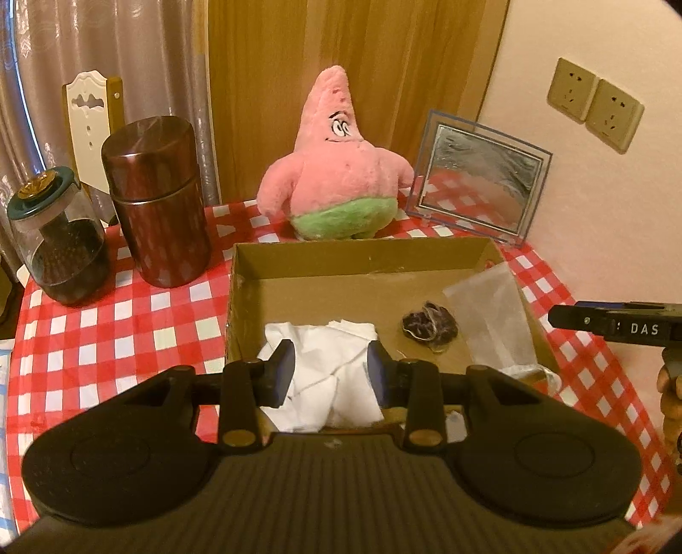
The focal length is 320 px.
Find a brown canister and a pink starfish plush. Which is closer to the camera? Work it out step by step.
Brown canister: at (158, 209), depth ≈ 29.8 cm
Pink starfish plush: at (337, 179), depth ≈ 37.2 cm
Depths: 29.8 < 37.2
Closer: brown canister
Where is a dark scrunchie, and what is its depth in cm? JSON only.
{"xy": [431, 328], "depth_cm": 33.7}
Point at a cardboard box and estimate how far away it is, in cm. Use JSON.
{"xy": [362, 252], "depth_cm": 38.7}
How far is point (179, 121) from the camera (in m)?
0.297
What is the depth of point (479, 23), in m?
0.386
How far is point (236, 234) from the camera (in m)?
0.452
